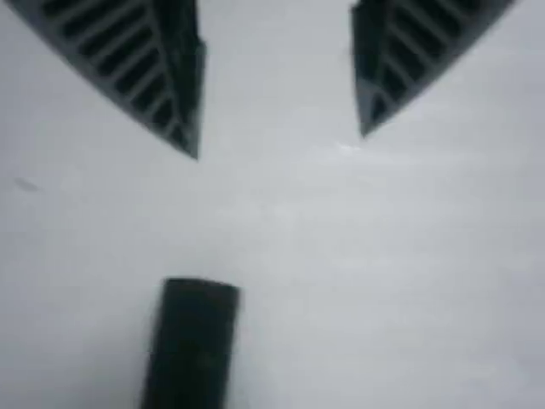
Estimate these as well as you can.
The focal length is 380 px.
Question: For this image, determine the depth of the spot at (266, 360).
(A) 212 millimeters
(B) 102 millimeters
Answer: (A) 212 millimeters

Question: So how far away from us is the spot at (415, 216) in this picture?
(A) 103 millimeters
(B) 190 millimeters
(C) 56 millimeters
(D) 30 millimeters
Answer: (B) 190 millimeters

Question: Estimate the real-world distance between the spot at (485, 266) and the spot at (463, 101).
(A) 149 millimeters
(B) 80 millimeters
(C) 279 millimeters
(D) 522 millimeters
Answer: (B) 80 millimeters

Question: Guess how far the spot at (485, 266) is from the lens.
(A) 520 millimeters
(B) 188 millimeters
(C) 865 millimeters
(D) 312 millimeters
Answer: (B) 188 millimeters

